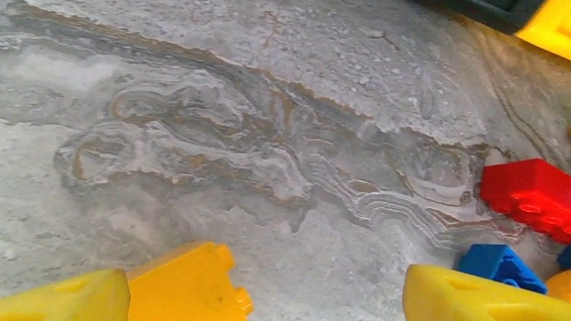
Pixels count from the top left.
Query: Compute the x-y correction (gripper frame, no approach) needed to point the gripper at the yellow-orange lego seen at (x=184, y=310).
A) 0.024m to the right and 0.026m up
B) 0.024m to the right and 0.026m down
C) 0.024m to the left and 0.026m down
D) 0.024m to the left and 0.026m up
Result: C
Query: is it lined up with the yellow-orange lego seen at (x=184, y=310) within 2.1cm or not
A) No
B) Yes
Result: A
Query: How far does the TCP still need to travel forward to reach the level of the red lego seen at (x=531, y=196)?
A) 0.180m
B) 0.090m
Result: B
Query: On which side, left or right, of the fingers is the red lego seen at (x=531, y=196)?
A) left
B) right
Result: B
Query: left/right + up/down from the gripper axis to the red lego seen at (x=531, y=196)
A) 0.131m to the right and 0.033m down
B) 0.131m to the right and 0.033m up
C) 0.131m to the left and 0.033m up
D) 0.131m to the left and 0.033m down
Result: A
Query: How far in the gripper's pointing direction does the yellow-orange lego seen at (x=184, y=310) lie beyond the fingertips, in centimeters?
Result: 1.6cm.
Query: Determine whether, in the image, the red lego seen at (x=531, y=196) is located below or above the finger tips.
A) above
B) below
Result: A
